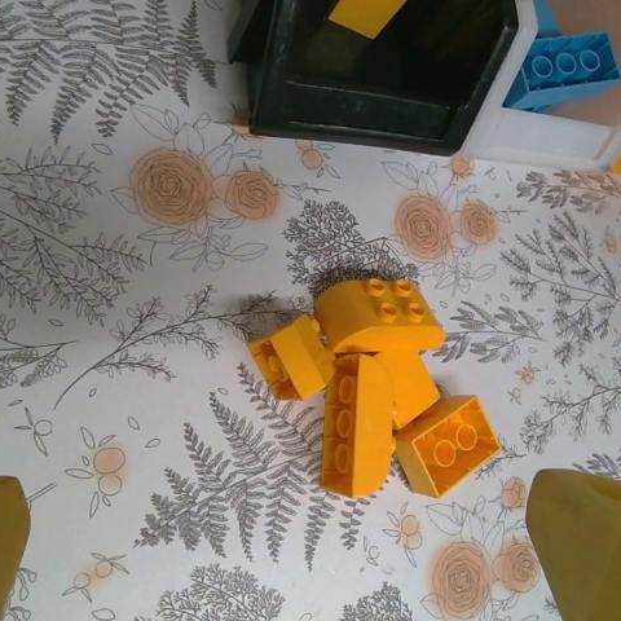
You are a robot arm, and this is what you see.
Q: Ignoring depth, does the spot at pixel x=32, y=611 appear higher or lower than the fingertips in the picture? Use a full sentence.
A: In the picture, the spot at pixel x=32, y=611 appears lower than the fingertips.
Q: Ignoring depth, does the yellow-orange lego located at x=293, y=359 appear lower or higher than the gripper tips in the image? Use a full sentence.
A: In the image, the yellow-orange lego located at x=293, y=359 appears higher than the gripper tips.
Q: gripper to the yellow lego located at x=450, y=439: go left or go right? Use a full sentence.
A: Measured against the claw, the yellow lego located at x=450, y=439 lies right.
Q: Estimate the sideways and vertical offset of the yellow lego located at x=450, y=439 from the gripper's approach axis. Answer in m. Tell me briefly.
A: Move 0.091 metres right and 0.098 metres down.
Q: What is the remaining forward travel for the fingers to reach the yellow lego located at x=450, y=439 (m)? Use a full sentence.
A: Depth-wise, along the approach, the yellow lego located at x=450, y=439 lies in front of the fingers by 0.132 metres.
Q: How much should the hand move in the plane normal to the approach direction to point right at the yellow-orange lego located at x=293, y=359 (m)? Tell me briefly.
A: You'd move 0.009 metres right and 0.042 metres down.
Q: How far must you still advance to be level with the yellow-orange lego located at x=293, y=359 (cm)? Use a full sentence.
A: The forward distance from the fingertips along the tool axis to the yellow-orange lego located at x=293, y=359 is 11.8 centimetres.
